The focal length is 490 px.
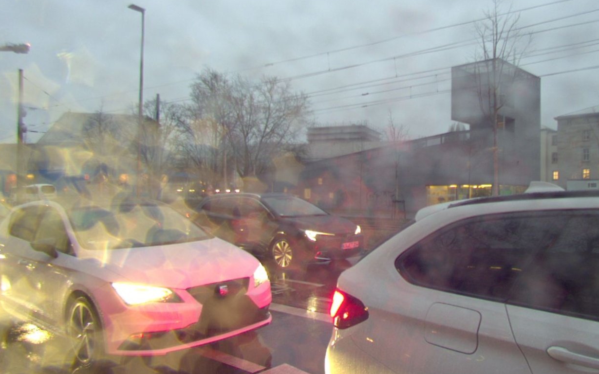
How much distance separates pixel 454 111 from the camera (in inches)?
1722

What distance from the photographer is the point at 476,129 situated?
150ft

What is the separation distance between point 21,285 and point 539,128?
4934 centimetres

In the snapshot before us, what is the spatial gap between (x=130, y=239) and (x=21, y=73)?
35463mm

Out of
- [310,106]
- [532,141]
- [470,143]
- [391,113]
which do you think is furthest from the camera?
[310,106]

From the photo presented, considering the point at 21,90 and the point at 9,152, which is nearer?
the point at 9,152

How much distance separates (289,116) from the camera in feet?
252

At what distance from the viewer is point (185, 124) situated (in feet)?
218

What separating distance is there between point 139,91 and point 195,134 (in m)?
48.2

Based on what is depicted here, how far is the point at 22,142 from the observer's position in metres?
31.9

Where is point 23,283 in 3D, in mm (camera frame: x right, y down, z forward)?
(-3050, 1049, 5833)

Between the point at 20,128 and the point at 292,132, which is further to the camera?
the point at 292,132

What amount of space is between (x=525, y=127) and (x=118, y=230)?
149ft

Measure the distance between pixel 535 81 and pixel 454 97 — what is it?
9499mm

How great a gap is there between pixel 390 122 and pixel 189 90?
5911 cm

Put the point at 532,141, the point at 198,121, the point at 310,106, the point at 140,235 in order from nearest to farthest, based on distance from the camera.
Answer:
the point at 140,235
the point at 532,141
the point at 198,121
the point at 310,106

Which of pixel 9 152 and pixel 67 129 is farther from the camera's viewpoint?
pixel 67 129

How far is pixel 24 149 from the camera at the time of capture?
3226cm

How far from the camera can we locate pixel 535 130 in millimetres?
45934

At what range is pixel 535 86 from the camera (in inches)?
1812

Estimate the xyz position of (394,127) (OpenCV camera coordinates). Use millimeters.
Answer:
(5131, -3120, 25618)

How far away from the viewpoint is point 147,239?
629cm

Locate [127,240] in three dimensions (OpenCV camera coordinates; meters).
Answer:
(-2.06, 0.64, 6.20)
